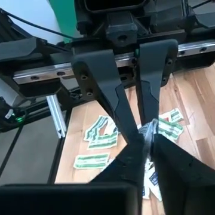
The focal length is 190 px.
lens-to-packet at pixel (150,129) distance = 11.6 cm
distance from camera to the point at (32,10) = 297.4 cm
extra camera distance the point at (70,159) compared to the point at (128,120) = 33.6 cm
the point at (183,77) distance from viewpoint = 46.5 cm
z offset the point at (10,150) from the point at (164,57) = 208.0 cm
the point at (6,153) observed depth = 222.4 cm
